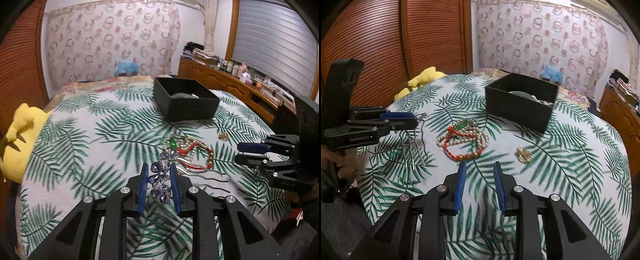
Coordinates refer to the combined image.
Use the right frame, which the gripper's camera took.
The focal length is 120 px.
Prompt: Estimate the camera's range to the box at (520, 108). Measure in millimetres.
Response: 195 millimetres

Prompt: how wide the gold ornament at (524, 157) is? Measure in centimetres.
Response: 2.7 centimetres

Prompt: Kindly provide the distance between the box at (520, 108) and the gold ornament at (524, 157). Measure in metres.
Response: 0.082 metres

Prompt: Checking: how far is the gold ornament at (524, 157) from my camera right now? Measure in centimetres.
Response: 16.8 centimetres

